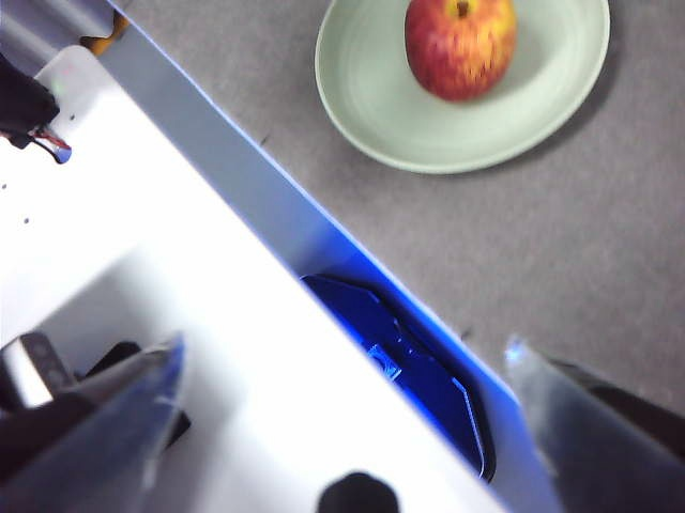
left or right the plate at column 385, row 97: right
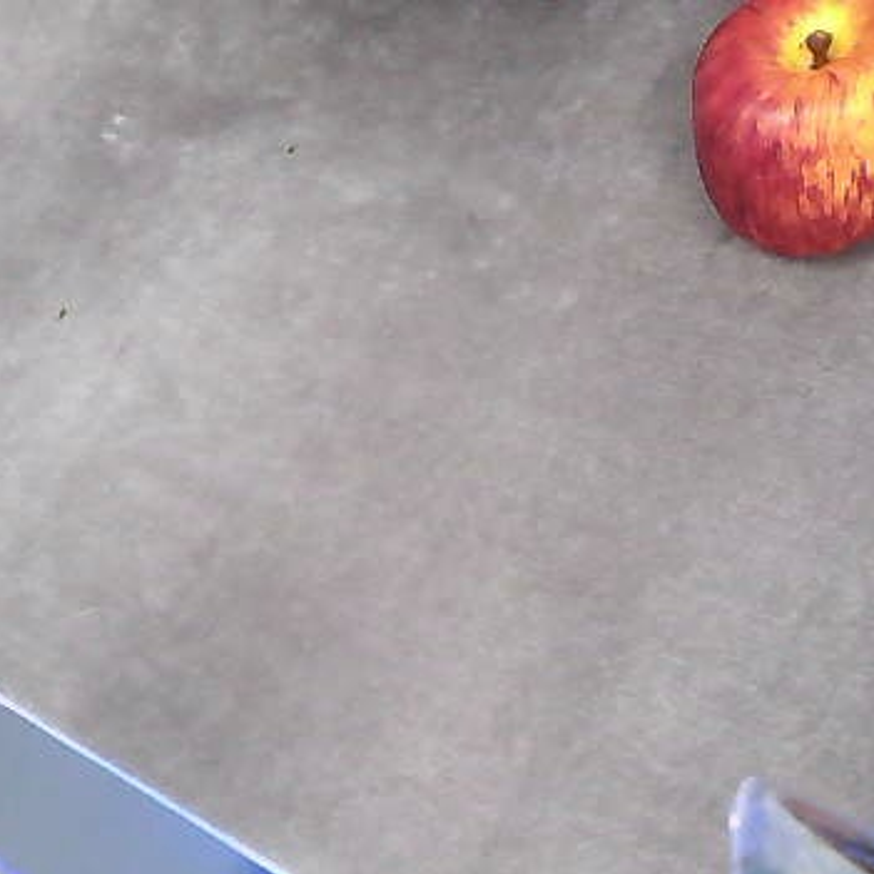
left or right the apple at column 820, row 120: right
